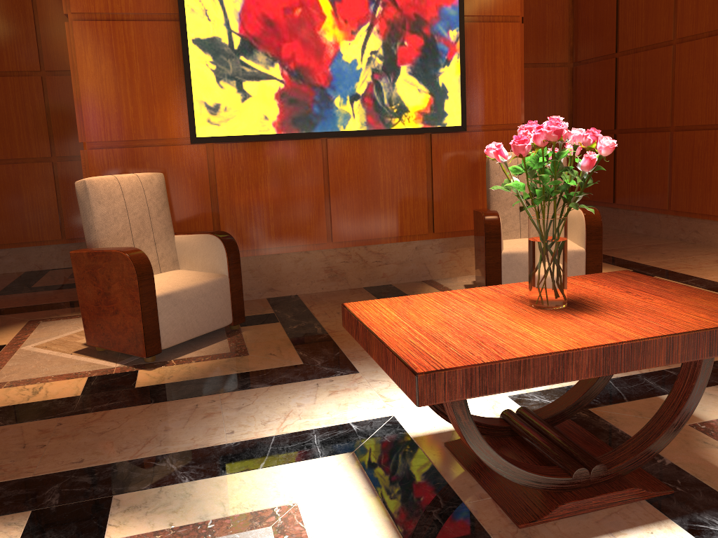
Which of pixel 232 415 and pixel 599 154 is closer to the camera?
pixel 599 154

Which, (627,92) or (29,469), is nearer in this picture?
(29,469)

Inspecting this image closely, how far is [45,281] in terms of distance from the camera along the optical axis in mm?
5539

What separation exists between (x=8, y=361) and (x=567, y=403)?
2.88 metres

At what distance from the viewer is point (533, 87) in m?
7.21

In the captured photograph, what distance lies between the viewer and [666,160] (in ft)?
19.8

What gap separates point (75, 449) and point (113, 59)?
2.61 metres

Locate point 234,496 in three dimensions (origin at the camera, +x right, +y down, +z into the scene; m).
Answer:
(-0.39, 0.79, 1.95)

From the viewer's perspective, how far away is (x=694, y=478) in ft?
6.34

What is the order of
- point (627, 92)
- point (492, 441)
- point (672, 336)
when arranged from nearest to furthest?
point (672, 336)
point (492, 441)
point (627, 92)

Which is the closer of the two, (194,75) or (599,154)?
(599,154)

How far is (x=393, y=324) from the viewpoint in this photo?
6.12ft

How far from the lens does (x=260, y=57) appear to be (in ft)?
13.7

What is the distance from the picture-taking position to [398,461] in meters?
2.12

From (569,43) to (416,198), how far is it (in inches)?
152

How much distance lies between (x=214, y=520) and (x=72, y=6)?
3.37m

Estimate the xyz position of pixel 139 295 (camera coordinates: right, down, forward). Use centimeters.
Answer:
(-110, 26, 313)

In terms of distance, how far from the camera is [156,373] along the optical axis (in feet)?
10.1

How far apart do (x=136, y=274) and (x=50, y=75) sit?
3.73 metres

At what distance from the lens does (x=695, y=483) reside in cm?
190

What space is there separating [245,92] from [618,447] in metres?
3.20

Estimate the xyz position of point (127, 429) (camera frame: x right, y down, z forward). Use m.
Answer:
(-0.92, 0.74, 2.47)

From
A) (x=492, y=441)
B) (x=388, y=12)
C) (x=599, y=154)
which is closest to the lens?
(x=599, y=154)
